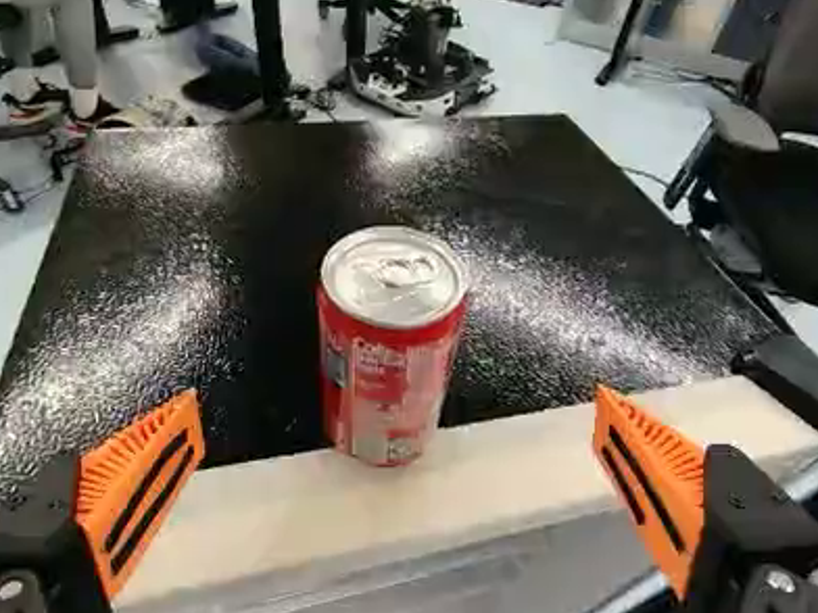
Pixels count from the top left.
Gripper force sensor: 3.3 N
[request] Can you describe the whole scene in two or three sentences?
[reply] A red drink can with a silver top stands near the edge of a shiny black surface, between two orange gripper fingers. A pale strip runs along the near edge of the surface. Behind it are a light floor, a dark office chair on the right and a person's legs at the upper left.
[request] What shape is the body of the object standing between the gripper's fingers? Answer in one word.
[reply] Cylindrical
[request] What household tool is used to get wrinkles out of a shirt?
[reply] A clothes iron
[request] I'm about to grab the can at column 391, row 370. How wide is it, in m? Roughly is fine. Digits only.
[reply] 0.05
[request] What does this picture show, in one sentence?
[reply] It shows a gripper with two orange fingers facing a red drink can on a black tabletop.
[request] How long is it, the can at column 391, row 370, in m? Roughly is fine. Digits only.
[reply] 0.11
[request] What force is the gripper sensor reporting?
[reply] The gripper force sensor reads 3.3 N.
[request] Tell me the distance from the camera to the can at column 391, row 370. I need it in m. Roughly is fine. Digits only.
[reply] 0.19
